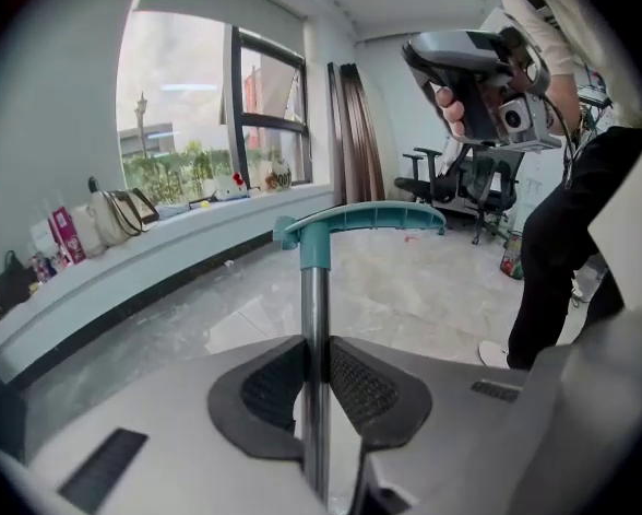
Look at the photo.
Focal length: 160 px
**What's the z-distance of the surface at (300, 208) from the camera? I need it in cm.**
Its depth is about 153 cm.

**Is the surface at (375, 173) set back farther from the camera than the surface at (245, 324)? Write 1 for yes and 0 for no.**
1

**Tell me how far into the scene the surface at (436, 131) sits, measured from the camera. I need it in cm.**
The depth is 171 cm.

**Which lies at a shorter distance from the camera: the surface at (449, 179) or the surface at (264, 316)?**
The surface at (264, 316), by the look of it.

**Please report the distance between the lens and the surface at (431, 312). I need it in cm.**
I'd say 62 cm.

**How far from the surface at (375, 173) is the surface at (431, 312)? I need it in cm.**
Best guess: 160 cm.

